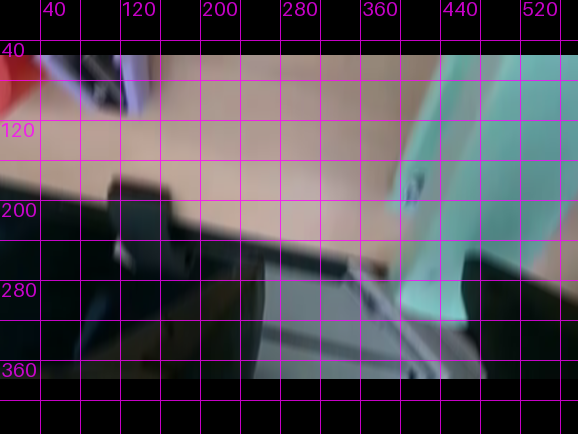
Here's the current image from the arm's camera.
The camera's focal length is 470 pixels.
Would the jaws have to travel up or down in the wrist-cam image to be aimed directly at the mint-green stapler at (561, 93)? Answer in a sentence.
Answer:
In the camera picture, the vertical way to aim at the mint-green stapler at (561, 93) is up.
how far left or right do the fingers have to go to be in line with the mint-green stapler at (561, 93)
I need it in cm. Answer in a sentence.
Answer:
The arm's lateral step to align the jaws with the mint-green stapler at (561, 93) is 3.4cm right.
